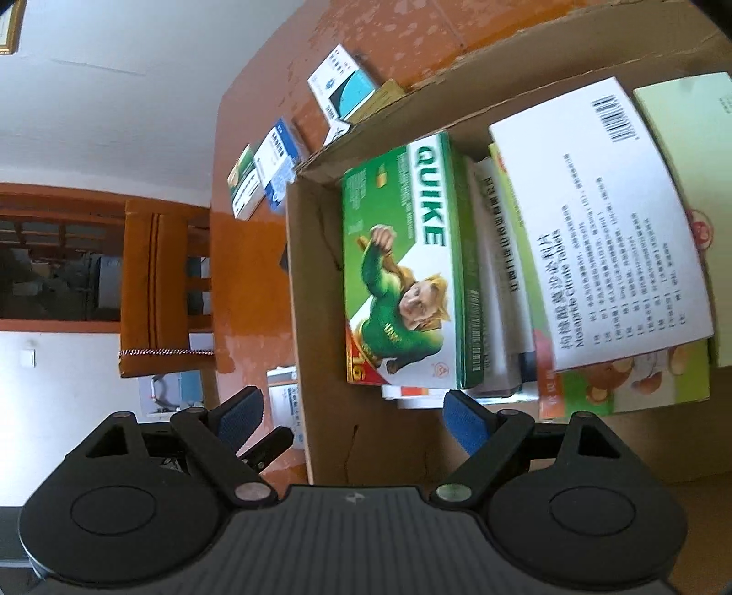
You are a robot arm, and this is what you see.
the depth at point (x=271, y=94)?
Answer:
43.4 centimeters
Depth comparison between point (x=590, y=420) and point (x=399, y=235): which is farther?
Answer:
point (x=399, y=235)
camera to point (x=604, y=192) distance pls
Answer:
10.2 centimeters
Need depth of point (x=69, y=267) from the camera.
Answer:
203.5 centimeters
Is the distance from the camera to point (x=210, y=127) smaller than the distance from the camera to point (x=223, y=92)? True or false?
Answer:
false
How far is point (x=223, y=92) to point (x=590, y=420)?
Answer:
157.7 centimeters
